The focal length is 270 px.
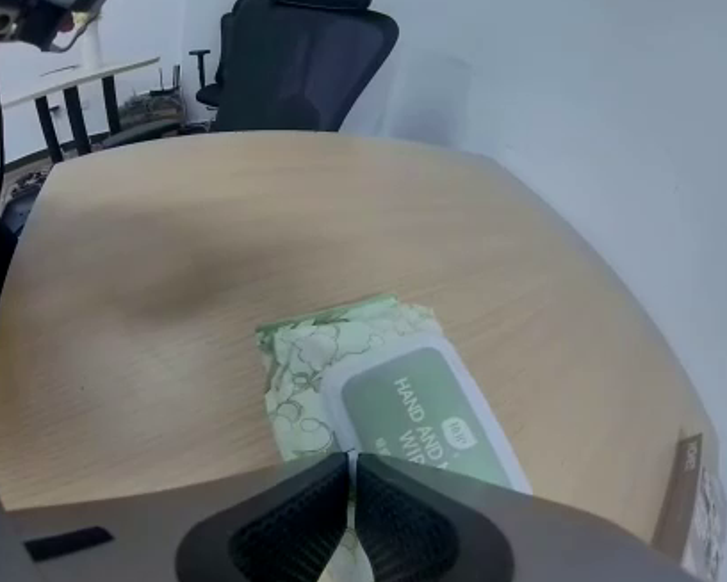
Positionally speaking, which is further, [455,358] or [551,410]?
[551,410]

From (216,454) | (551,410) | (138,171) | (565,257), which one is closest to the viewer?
(216,454)

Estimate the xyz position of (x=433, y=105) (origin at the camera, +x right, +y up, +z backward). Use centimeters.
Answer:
(26.3, 70.2, -91.4)

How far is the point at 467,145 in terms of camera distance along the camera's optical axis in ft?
2.754

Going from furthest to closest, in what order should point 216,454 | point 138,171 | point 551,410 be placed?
point 138,171 → point 551,410 → point 216,454

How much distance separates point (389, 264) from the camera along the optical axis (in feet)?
0.873

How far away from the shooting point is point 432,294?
0.838ft

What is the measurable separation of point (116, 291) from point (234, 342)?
0.354 feet

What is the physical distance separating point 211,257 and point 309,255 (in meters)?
0.085

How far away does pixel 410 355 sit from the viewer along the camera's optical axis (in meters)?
0.121

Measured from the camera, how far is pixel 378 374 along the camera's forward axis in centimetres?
11.0

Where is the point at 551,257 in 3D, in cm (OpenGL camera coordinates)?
(32.8, 6.6, -42.0)

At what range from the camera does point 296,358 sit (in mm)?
116

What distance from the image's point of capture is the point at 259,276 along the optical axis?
0.210 metres

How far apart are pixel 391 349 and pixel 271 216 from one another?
20.7 cm

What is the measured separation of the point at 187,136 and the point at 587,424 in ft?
2.107

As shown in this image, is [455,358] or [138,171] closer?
[455,358]

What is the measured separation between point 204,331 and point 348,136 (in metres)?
0.469

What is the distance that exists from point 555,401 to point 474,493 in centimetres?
22.0

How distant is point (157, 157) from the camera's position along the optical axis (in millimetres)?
293

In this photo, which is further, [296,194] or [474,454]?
[296,194]

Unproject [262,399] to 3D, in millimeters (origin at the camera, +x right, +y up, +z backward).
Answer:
(-62, -65, -148)

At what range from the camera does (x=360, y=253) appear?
0.866ft
